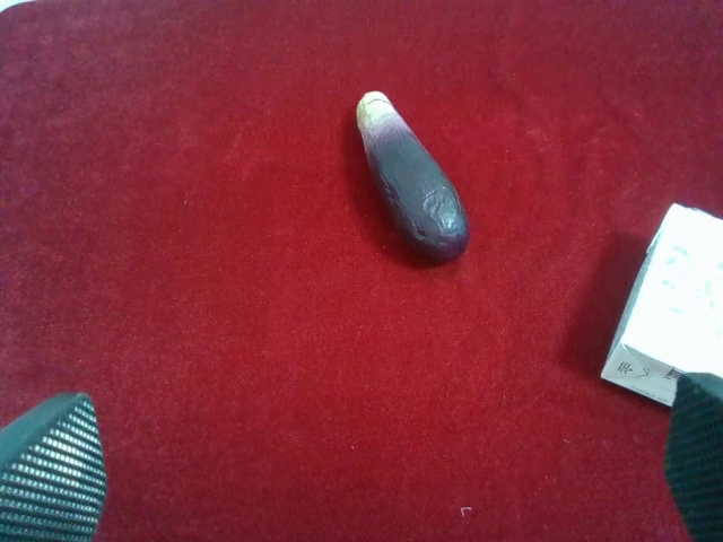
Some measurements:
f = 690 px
<question>How far back from the lens is the surface at (485,185) in centimeters?</question>
<answer>approximately 47.7cm</answer>
<question>Work out how far the surface at (59,384) is from the camera's viewpoint. (in centimeters)</question>
<answer>approximately 40.0cm</answer>
<question>how far away is the surface at (343,256) from the camera in this shot
(in centimeters)</question>
<answer>approximately 44.6cm</answer>
<question>Quick one: depth of the surface at (270,132) in centimeters?</question>
<answer>approximately 51.0cm</answer>
